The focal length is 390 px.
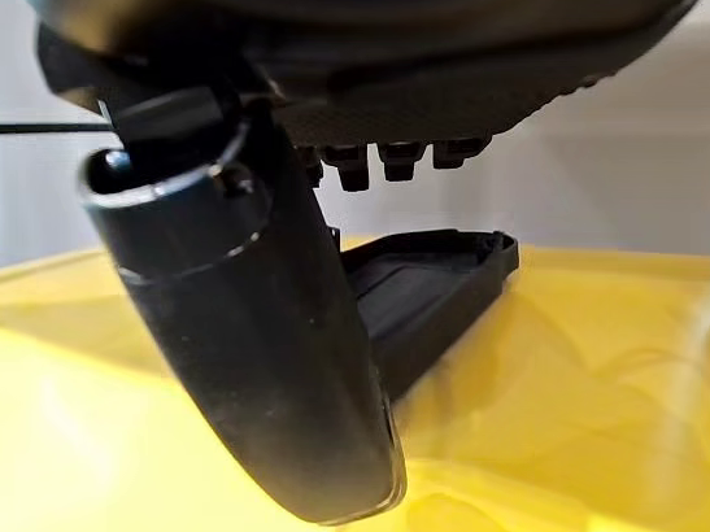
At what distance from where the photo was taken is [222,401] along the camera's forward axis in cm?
7.3

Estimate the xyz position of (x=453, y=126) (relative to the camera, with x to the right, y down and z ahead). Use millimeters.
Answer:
(17, -24, 68)

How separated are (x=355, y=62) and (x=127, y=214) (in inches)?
1.47

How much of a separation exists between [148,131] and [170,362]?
0.128 feet

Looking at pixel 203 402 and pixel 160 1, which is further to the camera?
pixel 203 402

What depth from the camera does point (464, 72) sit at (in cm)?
5.2

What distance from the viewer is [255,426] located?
0.076m

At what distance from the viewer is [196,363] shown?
0.069 metres

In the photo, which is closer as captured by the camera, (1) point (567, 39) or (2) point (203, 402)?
(1) point (567, 39)

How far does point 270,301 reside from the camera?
64 mm

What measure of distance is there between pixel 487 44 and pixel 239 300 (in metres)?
0.049

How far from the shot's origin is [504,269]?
25.7 centimetres

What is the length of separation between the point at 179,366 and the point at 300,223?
0.034 m

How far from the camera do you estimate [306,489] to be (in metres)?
0.085

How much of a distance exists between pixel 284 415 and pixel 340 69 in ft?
0.196

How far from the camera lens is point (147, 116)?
5.5 centimetres

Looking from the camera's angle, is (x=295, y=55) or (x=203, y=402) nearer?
(x=295, y=55)

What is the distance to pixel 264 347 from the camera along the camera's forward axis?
0.220 ft

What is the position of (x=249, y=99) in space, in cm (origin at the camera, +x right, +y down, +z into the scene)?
(-1.5, -2.4, 5.9)

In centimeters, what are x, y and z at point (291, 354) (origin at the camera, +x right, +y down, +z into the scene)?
(-1.1, 1.6, 6.9)
